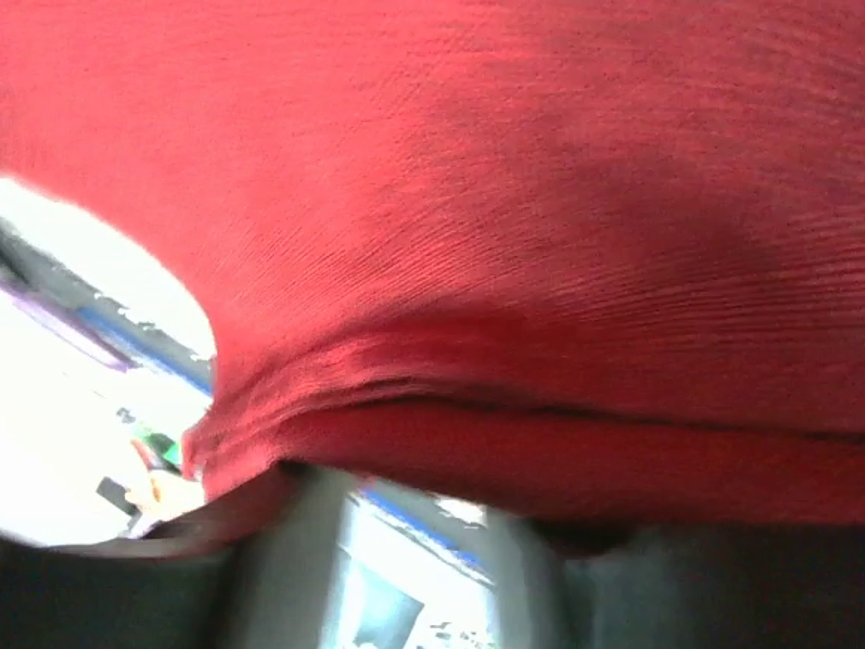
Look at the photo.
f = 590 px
How far does the red cloth at <533, 256> lie from the point of view of this shot in inches?
Answer:
3
left shift needed to align gripper with the red cloth at <533, 256>? (yes/no)
Answer:
no
